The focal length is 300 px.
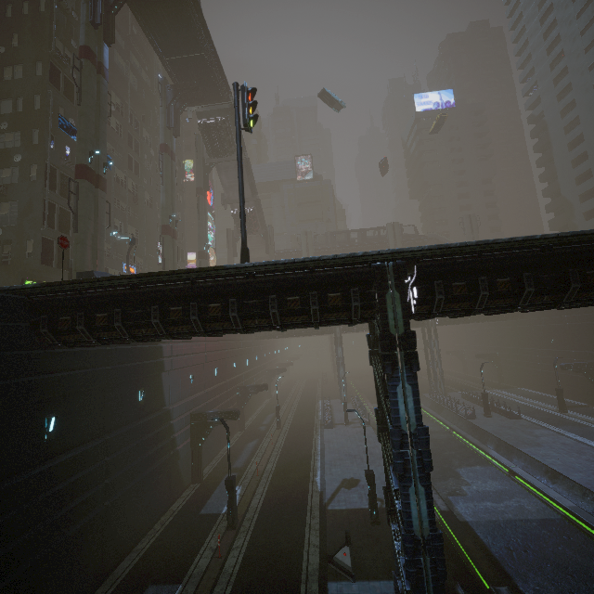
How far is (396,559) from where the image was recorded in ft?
36.6

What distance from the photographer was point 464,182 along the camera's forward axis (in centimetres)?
7181

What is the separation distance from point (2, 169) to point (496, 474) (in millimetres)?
43608

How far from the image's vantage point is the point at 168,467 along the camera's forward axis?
18516 mm

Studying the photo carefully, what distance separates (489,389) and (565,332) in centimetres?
1371

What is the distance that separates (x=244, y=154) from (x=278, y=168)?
38004mm

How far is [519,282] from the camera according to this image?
30.4ft

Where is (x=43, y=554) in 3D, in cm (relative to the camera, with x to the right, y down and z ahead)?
(-877, 890, 1026)

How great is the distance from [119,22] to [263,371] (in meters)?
52.2

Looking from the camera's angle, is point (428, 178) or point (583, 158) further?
point (428, 178)

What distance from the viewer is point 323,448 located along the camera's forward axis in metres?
26.2

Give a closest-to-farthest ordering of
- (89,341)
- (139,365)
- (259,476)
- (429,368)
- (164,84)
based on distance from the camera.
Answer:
(89,341) < (139,365) < (259,476) < (164,84) < (429,368)

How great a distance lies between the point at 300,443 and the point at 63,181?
1209 inches

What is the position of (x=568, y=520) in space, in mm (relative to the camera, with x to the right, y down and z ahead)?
(14582, 11990, 15953)

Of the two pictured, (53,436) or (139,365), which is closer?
(53,436)

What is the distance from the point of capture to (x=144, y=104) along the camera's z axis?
40844 mm

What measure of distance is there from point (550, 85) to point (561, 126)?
26.5 feet

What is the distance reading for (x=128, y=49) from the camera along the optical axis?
3816 centimetres

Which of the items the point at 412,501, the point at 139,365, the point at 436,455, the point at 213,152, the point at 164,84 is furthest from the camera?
the point at 213,152

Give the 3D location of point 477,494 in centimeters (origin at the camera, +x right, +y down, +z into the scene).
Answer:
(1170, 1278, 1925)

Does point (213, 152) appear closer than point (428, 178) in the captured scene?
Yes

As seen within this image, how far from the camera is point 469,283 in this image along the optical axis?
938cm

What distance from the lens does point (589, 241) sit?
31.6ft
